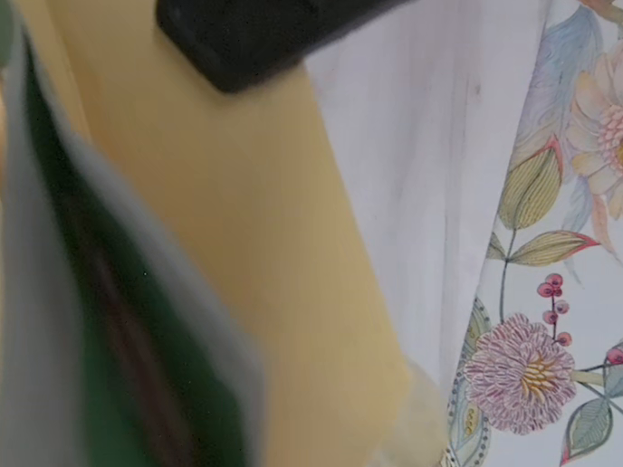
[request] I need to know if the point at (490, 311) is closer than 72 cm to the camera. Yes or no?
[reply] yes
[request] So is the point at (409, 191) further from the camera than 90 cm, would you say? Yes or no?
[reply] no
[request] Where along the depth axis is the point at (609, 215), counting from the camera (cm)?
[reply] 48 cm
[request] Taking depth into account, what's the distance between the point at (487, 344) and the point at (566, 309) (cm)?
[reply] 7 cm
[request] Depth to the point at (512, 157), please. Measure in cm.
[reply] 52 cm
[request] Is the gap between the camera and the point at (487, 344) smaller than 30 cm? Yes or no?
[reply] no
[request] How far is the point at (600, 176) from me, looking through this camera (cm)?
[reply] 48 cm
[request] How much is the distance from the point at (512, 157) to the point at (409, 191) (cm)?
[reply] 18 cm
